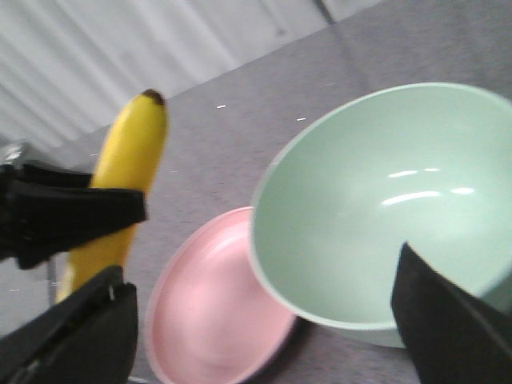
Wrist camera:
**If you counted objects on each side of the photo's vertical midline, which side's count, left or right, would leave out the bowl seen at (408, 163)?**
Left

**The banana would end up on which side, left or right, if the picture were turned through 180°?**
Right

